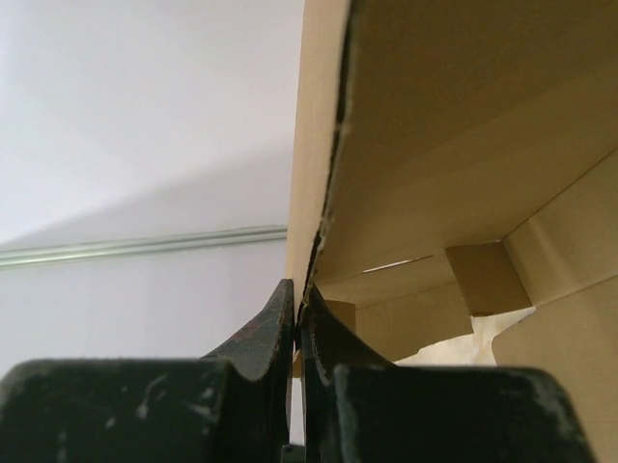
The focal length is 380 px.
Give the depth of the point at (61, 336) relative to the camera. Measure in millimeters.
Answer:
around 813 millimeters
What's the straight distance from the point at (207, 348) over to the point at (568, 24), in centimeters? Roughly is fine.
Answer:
around 83 centimeters
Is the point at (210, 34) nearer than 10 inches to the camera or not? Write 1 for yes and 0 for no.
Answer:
0
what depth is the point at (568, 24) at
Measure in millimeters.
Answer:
around 117 millimeters
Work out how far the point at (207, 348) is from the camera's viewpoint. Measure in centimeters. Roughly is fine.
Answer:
around 82 centimeters
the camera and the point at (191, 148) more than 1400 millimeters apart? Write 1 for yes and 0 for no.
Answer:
0
